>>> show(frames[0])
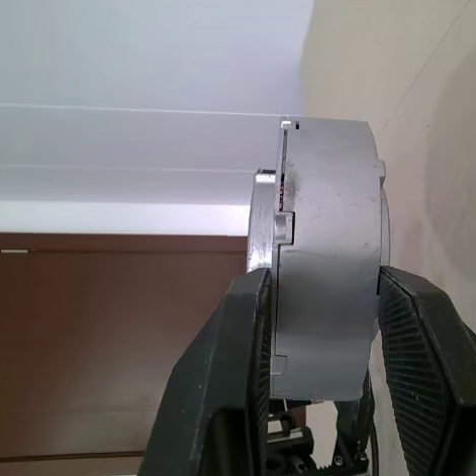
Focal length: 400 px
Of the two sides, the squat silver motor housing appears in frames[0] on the right.
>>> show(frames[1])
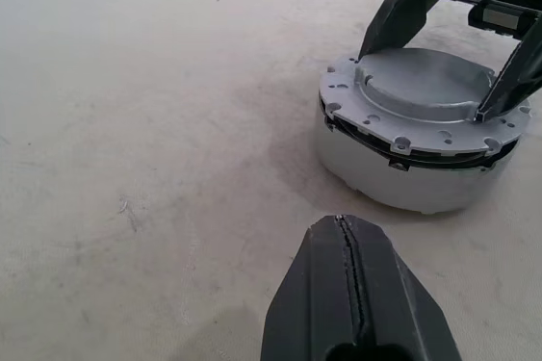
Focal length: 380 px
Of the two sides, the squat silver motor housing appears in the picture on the right.
